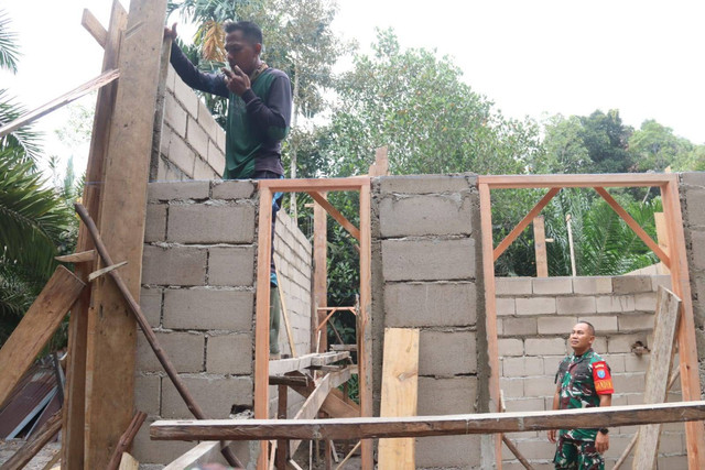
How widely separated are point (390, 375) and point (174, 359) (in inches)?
50.6

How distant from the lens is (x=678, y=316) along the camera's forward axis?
3.60 m

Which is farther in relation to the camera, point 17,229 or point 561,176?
point 17,229

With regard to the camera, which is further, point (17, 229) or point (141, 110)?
point (17, 229)

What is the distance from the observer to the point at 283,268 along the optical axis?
23.1 ft

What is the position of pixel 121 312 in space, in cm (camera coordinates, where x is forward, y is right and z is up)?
(341, -135, -45)

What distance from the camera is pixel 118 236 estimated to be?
347cm

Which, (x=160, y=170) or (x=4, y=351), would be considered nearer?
(x=4, y=351)

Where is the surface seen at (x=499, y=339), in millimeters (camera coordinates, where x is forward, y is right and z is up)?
(7098, 1786, -1271)

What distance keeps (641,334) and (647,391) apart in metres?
2.71

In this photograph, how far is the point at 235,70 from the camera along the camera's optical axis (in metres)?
3.93

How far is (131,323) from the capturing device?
3.44m

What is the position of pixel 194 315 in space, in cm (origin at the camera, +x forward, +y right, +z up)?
(352, -95, -48)

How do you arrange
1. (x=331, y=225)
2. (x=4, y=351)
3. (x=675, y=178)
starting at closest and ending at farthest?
(x=4, y=351) < (x=675, y=178) < (x=331, y=225)

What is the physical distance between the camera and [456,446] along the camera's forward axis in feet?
11.0

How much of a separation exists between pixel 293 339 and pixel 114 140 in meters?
4.15

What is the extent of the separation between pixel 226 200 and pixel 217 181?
0.14 metres

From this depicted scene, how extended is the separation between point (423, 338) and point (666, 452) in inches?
201

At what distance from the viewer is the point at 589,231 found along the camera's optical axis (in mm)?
13914

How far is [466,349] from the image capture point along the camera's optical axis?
347 centimetres

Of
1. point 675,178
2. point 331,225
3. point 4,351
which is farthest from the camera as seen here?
point 331,225

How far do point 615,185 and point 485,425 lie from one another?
2239 mm

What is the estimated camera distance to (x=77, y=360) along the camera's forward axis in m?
3.36
